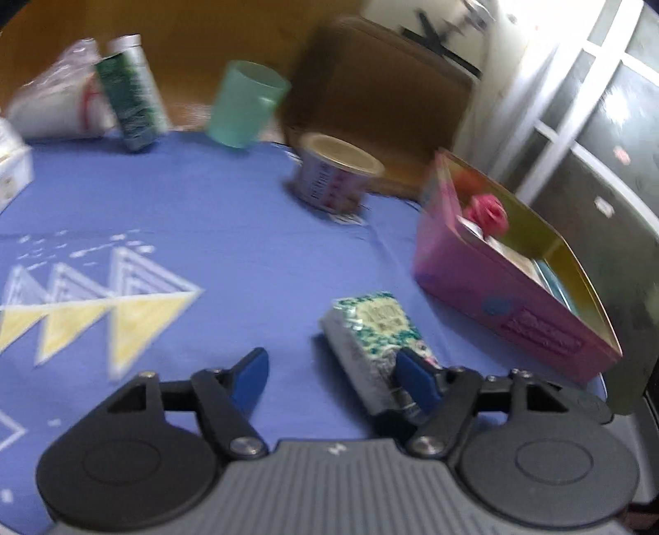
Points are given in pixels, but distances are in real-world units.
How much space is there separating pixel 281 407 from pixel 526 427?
116 mm

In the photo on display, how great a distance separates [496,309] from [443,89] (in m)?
0.437

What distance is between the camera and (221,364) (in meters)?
0.146

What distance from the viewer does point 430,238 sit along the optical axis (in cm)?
27.7

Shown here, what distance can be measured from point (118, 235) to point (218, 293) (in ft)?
0.288

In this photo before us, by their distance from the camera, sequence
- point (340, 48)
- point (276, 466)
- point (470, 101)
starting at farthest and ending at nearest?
point (470, 101) > point (340, 48) > point (276, 466)

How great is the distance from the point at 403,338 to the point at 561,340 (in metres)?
0.216

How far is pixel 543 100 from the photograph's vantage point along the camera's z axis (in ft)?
1.626

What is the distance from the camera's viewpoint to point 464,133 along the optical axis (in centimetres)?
61.1

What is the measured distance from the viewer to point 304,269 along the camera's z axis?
0.221 meters

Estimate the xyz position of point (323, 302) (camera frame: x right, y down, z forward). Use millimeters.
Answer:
(-9, 13, 206)

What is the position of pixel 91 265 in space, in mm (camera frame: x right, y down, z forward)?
(-153, -11, 146)

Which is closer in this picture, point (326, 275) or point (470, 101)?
point (326, 275)

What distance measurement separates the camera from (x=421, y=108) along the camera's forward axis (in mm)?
478

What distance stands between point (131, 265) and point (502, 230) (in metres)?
0.442

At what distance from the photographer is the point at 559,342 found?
0.255 m

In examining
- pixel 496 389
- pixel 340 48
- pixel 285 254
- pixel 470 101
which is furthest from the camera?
pixel 470 101

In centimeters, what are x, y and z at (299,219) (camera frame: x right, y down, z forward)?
(-3.3, -5.6, 26.5)

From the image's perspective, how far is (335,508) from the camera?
1.65 inches

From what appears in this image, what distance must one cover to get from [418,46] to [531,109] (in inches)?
13.56

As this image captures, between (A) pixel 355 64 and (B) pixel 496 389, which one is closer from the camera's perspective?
(B) pixel 496 389

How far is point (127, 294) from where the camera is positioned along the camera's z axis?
146mm

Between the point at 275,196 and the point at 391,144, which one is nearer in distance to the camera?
the point at 275,196
